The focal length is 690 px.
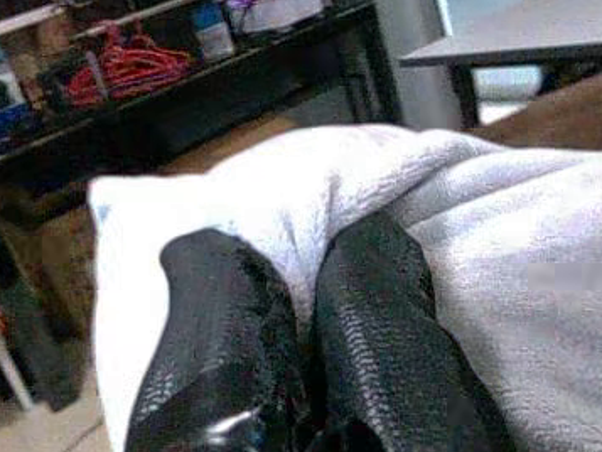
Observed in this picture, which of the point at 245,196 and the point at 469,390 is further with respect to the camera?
the point at 245,196

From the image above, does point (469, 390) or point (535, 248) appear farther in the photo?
point (535, 248)

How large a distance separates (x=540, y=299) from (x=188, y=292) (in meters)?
0.045

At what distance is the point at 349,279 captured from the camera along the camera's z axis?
7.9cm

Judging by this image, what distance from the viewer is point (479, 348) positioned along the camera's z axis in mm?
94

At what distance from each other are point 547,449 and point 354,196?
3.8 cm

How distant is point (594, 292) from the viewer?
3.47 inches

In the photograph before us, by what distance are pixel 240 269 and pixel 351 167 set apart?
0.029 meters

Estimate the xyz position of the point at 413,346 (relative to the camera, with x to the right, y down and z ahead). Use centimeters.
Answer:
(1.1, 1.1, 6.7)

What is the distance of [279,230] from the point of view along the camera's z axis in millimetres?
89

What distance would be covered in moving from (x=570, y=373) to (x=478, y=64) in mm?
963

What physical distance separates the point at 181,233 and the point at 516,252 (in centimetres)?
4.6

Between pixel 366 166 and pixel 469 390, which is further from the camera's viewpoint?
pixel 366 166

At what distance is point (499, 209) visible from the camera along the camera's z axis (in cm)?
10.0

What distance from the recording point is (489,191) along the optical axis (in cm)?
10.2

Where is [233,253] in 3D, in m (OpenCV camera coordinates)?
(-0.008, 0.003, 0.082)

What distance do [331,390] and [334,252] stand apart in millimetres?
20

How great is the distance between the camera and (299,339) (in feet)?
0.260

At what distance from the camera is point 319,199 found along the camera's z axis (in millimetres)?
93

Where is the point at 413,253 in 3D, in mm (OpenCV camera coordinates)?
(14, 3, 85)

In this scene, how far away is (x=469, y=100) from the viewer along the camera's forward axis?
1.068 m
